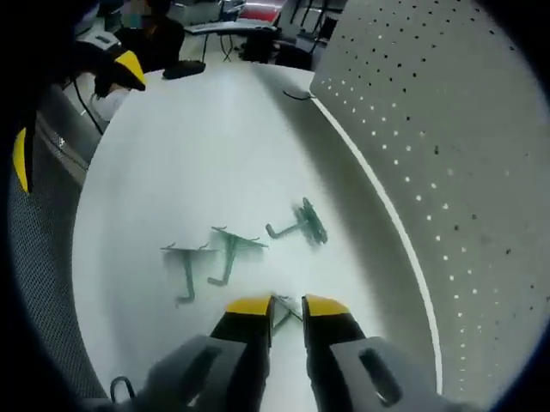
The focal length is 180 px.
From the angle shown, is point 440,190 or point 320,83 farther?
point 320,83

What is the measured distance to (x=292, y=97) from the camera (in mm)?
297

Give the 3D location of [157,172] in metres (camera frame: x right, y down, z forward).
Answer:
(-0.132, -0.040, 0.150)

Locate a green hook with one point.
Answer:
(289, 307)

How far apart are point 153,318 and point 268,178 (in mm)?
168

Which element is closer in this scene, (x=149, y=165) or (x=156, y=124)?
(x=149, y=165)

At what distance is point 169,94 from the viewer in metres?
0.223

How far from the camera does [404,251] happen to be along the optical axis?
18.8cm

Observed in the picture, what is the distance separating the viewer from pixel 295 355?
10.8 centimetres

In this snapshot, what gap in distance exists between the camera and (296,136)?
0.762ft

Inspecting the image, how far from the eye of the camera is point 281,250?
0.149 m

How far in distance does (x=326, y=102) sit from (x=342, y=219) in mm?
223

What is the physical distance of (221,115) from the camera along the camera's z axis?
0.218 m

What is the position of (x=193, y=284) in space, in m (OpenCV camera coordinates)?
(-0.069, 0.055, 0.116)

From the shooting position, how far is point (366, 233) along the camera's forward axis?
0.603 ft

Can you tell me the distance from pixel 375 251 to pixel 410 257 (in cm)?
6.5

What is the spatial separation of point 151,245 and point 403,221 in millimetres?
267

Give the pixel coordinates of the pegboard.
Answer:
[447, 129]

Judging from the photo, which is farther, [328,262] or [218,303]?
[328,262]
